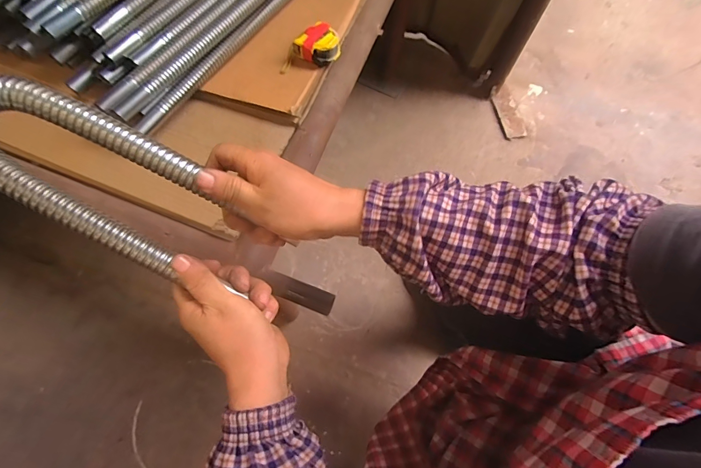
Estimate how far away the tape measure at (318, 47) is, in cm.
55.1
